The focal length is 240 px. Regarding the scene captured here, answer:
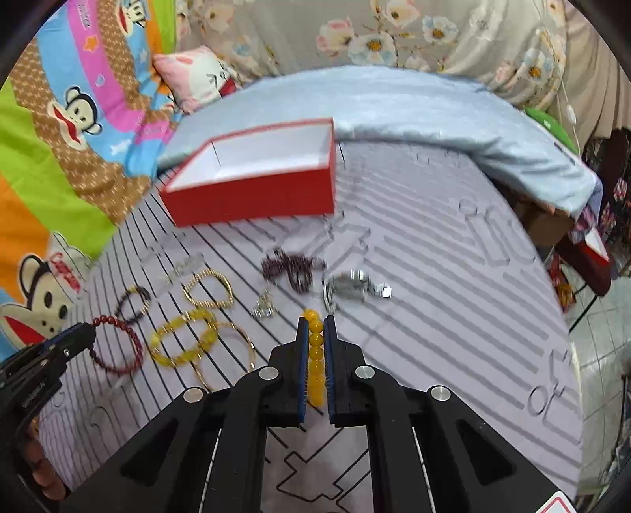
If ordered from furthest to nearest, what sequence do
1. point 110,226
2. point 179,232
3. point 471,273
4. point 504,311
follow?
point 110,226 > point 179,232 > point 471,273 > point 504,311

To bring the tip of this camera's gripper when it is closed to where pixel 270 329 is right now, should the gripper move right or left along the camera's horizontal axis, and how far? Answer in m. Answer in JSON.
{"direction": "left", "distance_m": 0.042}

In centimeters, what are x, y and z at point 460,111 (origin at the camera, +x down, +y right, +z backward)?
(-42.9, 39.7, -49.2)

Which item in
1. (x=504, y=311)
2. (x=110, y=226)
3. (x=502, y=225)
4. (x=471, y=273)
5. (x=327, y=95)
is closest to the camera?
(x=504, y=311)

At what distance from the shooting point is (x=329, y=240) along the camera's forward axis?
262 mm

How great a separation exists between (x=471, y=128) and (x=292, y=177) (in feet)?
1.47

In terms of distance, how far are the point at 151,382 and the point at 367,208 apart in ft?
1.01

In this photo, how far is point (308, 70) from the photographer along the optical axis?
897 millimetres

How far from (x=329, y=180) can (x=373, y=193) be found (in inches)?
3.30

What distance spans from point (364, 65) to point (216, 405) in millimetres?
1285

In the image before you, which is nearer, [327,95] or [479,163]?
[479,163]

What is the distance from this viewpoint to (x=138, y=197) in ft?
1.43

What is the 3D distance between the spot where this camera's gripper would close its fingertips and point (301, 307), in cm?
8.9

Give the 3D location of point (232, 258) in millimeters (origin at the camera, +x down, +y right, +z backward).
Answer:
(-8, -94, -263)

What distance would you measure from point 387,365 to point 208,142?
1.457 ft

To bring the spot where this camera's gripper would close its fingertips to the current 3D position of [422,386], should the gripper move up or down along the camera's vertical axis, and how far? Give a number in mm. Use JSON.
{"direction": "down", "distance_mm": 54}

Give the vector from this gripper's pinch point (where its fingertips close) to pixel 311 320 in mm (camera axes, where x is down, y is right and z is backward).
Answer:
(-8, -4, 1)

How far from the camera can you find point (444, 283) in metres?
0.21

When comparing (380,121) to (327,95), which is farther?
(327,95)

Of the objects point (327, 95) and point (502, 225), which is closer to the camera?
point (502, 225)

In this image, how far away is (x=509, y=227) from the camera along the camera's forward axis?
9.45 inches

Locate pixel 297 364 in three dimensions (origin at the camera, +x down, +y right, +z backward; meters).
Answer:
(0.036, -0.007, -0.085)

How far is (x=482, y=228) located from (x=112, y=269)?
0.53 m

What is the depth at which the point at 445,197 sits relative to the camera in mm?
287

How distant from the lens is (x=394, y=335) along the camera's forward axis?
18.7 centimetres

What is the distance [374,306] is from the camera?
0.679 ft

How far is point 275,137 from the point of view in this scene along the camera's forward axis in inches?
15.03
